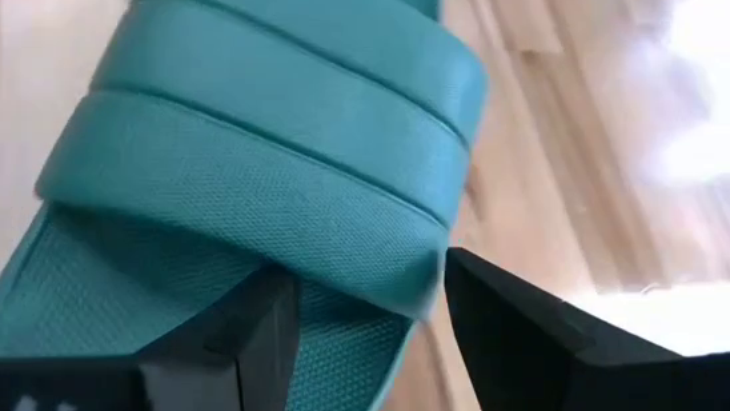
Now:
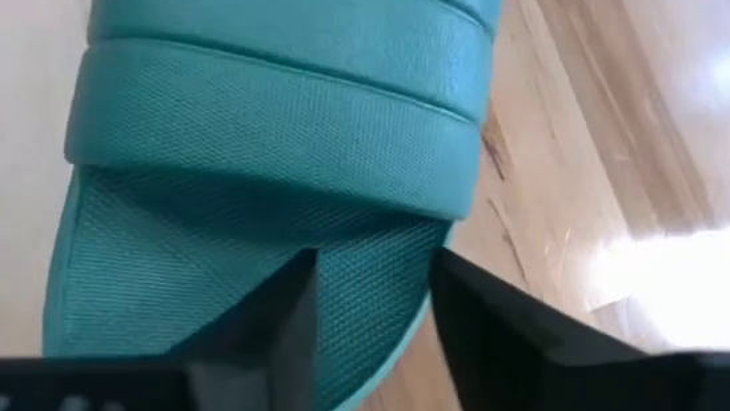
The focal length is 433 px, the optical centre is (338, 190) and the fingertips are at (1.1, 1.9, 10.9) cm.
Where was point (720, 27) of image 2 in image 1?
[666, 114]
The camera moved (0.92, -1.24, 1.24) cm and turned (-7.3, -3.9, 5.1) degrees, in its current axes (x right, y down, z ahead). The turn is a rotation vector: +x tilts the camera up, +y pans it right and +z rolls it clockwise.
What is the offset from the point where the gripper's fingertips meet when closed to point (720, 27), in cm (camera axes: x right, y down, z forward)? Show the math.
Match in image 1: (666, 114)
Lens distortion: small, but there's too little parallax to triangulate reliably
Estimated depth ≈ 23.0 cm
Right of the camera ≈ 20.5 cm
Down from the camera ≈ -8.8 cm
Offset = (right, down, depth) − fingertips = (20.5, -8.8, 23.0) − (1.1, 1.9, 10.9) = (19.4, -10.7, 12.1) cm
Would the fingertips close on that exact spot? no
